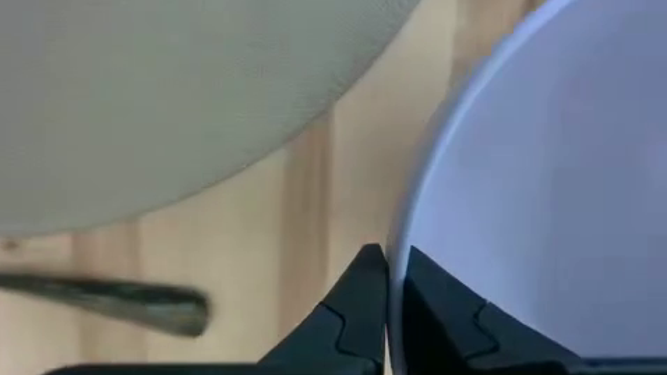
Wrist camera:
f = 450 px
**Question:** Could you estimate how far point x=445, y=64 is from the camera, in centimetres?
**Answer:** 17.7 centimetres

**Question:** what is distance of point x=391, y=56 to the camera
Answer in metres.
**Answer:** 0.176 metres

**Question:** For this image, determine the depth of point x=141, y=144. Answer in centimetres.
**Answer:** 17.5 centimetres

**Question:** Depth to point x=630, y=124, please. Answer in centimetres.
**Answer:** 11.6 centimetres

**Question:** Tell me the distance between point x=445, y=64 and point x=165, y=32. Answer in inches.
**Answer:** 4.2 inches

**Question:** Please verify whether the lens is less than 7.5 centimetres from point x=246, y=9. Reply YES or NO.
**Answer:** NO

